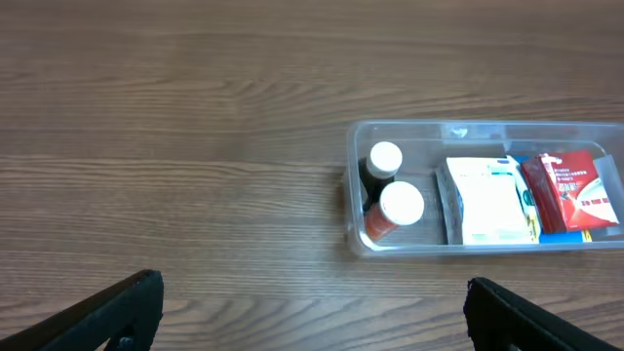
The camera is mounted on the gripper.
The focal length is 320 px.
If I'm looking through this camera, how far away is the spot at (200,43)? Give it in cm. 45.9 centimetres
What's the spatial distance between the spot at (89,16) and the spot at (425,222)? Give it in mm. 556 millimetres
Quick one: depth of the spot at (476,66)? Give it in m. 0.486 metres
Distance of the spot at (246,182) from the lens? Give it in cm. 38.5 centimetres
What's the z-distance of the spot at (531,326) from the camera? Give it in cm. 6.7 centimetres
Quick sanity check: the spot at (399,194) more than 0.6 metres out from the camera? no
